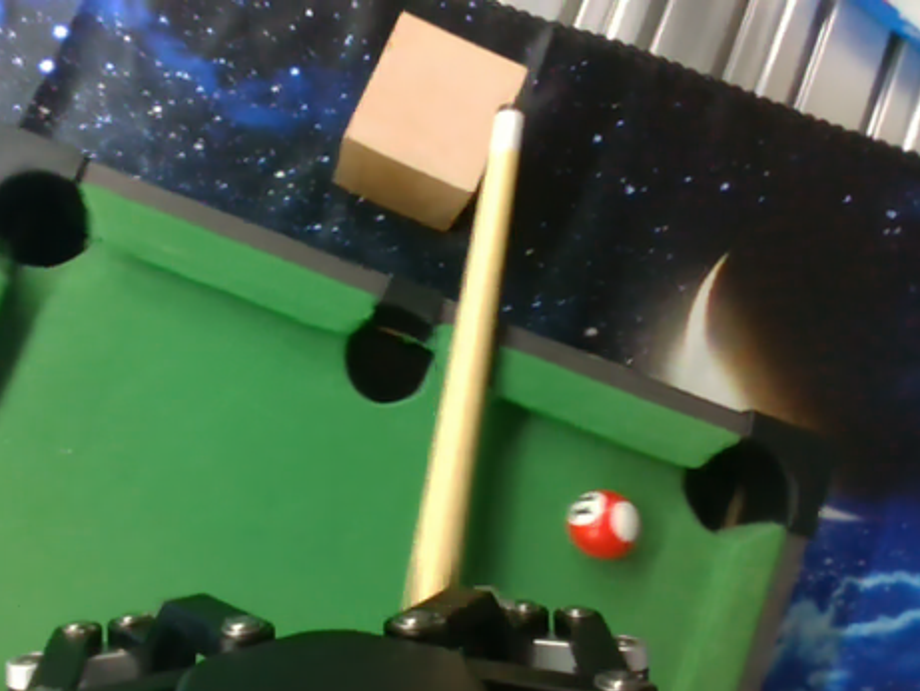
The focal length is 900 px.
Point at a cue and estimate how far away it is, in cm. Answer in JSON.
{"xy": [448, 488], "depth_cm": 32.0}
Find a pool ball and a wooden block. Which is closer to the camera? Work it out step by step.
Pool ball: pixel (603, 520), depth ≈ 33.0 cm
Wooden block: pixel (444, 82), depth ≈ 36.8 cm
Compare the depths: 33.0 < 36.8
Closer to the camera: pool ball
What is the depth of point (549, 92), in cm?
43.3
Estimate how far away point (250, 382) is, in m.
0.350
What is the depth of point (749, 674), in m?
0.334
